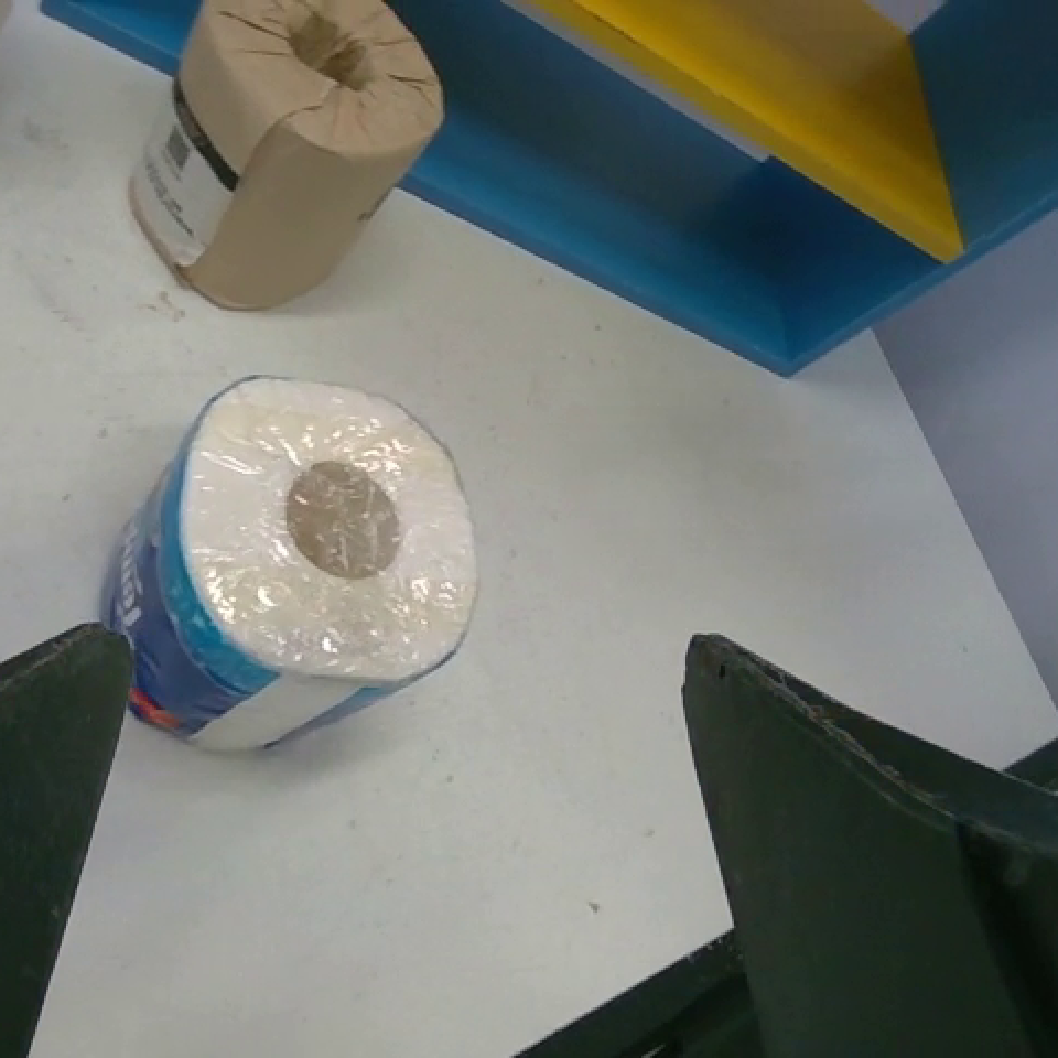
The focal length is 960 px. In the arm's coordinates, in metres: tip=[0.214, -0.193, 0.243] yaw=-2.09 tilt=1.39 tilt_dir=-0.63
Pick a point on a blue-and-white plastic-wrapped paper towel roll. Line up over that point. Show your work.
Blue-and-white plastic-wrapped paper towel roll: pixel (292, 594)
Going straight down, the gripper lands at: (69, 851)
Error right in the picture ≈ 0.030 m
Error up in the picture ≈ 0.062 m
Picture right, in the arm's axes = (cos(yaw), sin(yaw)) = (cos(-2.09), sin(-2.09)) = (-0.496, -0.868)
Picture up, in the arm's axes = (-sin(yaw), cos(yaw)) = (0.868, -0.496)
Move = error right × picture right + error up × picture up = 0.030 × (-0.496, -0.868) + 0.062 × (0.868, -0.496) = (0.039, -0.057) m
Goal = tip + move = (0.214, -0.193) + (0.039, -0.057) = (0.253, -0.250) m
Length of the move = √(0.039² + (-0.057)²) = 0.069 m
Lined up before moving (within 0.02 m)? 0.069 ≥ 0.02, so no
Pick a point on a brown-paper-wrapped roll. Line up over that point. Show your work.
Brown-paper-wrapped roll: pixel (298, 131)
Going straight down, the gripper lands at: (69, 851)
Error right in the picture ≈ 0.016 m
Error up in the picture ≈ 0.249 m
Picture right, in the arm's axes = (cos(yaw), sin(yaw)) = (cos(-2.09), sin(-2.09)) = (-0.496, -0.868)
Picture up, in the arm's axes = (-sin(yaw), cos(yaw)) = (0.868, -0.496)
Move = error right × picture right + error up × picture up = 0.016 × (-0.496, -0.868) + 0.249 × (0.868, -0.496) = (0.208, -0.137) m
Goal = tip + move = (0.214, -0.193) + (0.208, -0.137) = (0.422, -0.330) m
Length of the move = √(0.208² + (-0.137)²) = 0.249 m
Lined up before moving (within 0.02 m)? 0.249 ≥ 0.02, so no
